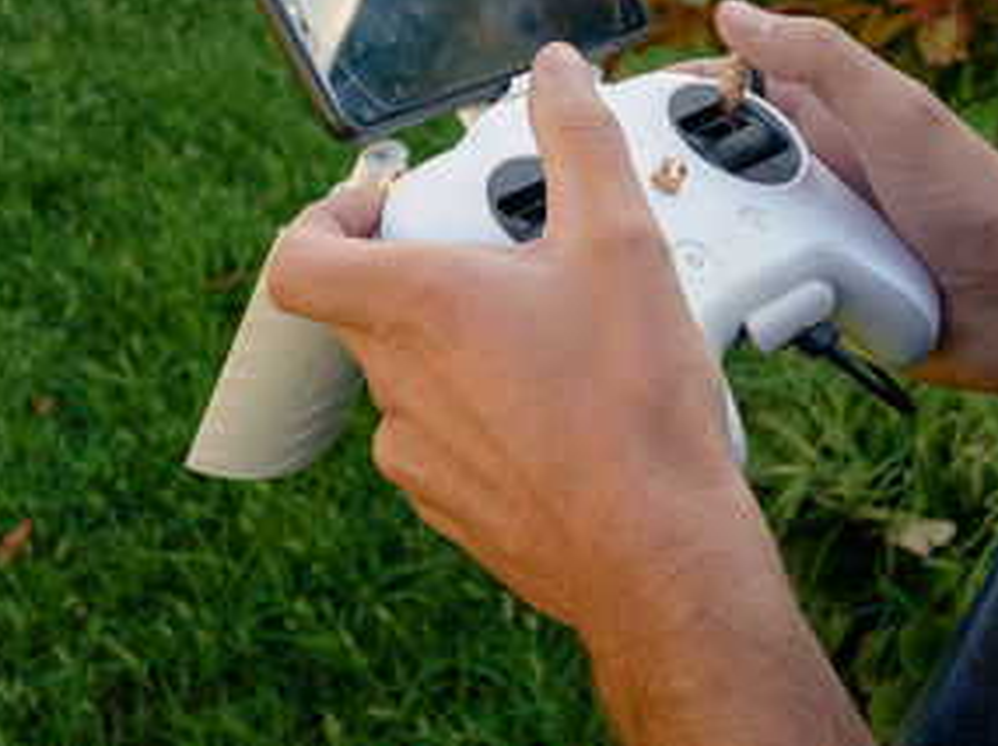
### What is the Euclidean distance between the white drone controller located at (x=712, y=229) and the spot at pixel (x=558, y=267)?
9.4 centimeters

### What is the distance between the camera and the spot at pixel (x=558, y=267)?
51.2 centimeters

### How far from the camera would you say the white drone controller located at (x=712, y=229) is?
59.1 centimeters

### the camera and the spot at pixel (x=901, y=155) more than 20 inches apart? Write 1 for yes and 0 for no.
1

